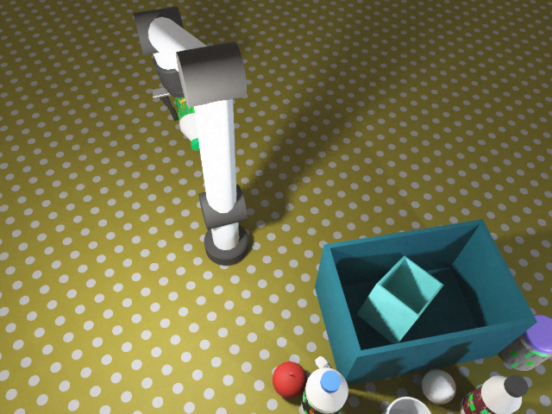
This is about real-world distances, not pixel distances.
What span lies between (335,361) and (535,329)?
1.139 feet

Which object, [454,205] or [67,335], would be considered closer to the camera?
[67,335]

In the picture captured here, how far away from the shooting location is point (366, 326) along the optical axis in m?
0.930

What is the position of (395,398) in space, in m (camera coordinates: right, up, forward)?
(0.213, -0.340, 0.858)

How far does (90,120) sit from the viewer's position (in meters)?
1.228

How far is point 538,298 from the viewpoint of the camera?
0.977 meters

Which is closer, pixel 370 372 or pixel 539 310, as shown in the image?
pixel 370 372

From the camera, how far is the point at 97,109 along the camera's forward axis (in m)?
1.249

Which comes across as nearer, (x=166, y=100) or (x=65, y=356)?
(x=65, y=356)

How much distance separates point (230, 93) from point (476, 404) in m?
0.631

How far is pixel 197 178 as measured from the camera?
1.129 m

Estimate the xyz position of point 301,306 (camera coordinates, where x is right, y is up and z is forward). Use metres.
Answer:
(0.050, -0.197, 0.953)

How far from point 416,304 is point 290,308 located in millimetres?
241

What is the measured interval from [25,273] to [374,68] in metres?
1.033

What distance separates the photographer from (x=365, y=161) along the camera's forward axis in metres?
1.174

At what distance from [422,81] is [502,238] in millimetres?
520

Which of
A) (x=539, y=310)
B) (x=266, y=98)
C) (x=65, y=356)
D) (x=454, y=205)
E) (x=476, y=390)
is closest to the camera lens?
(x=476, y=390)

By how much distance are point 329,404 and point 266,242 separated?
388 mm

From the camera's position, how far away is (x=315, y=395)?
740 millimetres

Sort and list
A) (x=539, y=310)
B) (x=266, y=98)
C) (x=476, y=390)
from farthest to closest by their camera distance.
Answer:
(x=266, y=98)
(x=539, y=310)
(x=476, y=390)

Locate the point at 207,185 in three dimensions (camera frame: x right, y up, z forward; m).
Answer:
(-0.115, 0.037, 0.808)

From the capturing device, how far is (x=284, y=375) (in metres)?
0.821

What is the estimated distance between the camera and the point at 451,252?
0.950m
